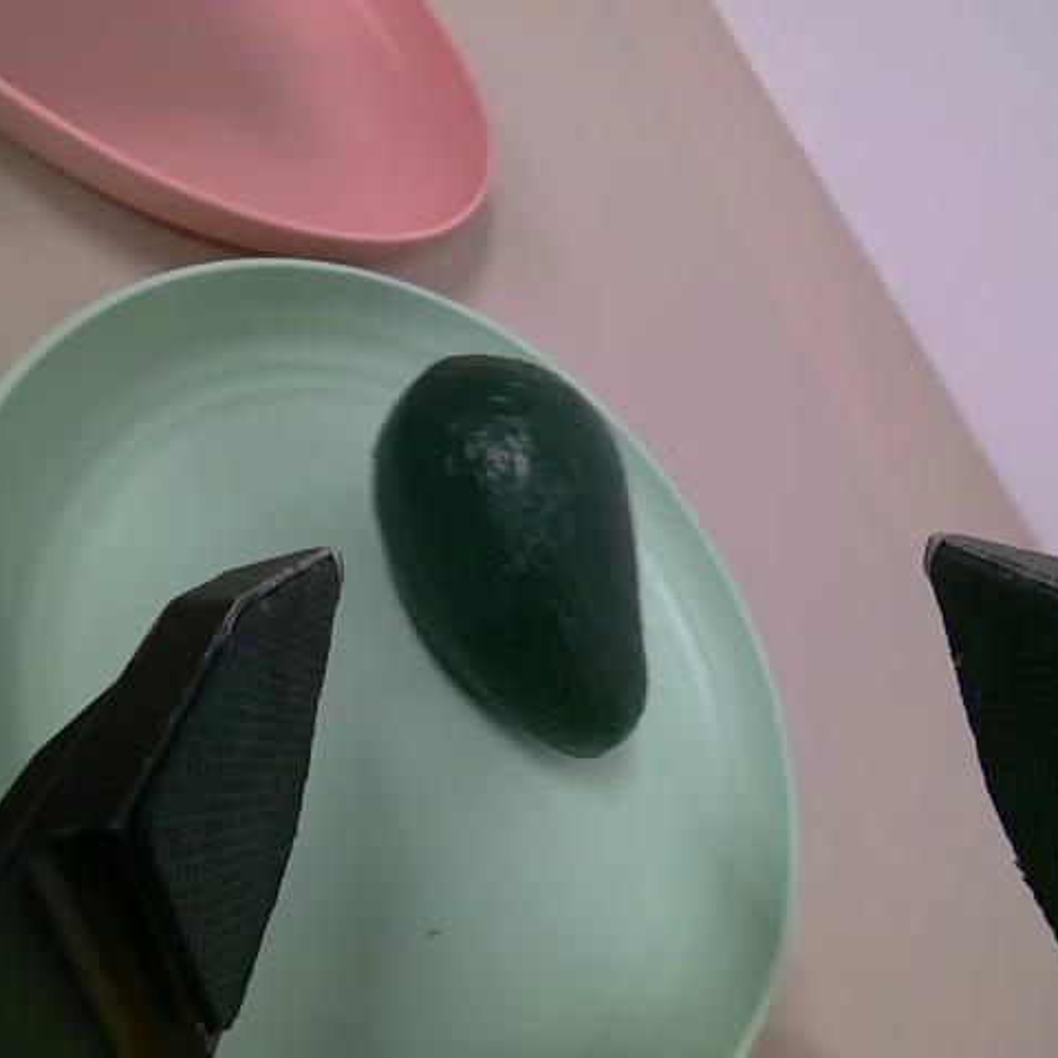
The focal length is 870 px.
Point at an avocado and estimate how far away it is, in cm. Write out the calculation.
Pixel: (512, 552)
Opposite edges: (488, 357), (526, 738)
Apparent size = √((526 - 488)² + (738 - 357)²) = 383 px
True size ≈ 8.2 cm
Depth = focal length × true size / apparent size = 870 × 8.2 / 383 = 18.6 cm
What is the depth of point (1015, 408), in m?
0.534
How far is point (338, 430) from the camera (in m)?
0.204
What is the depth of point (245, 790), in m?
0.074
